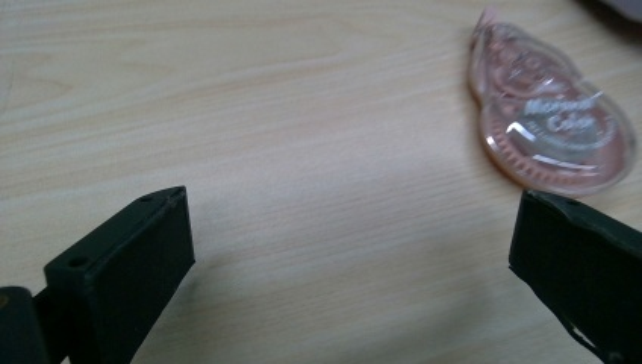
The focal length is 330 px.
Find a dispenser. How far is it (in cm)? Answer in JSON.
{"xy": [548, 126], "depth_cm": 11.9}
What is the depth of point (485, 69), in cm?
13.7
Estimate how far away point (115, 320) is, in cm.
6.1
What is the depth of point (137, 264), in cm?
6.7
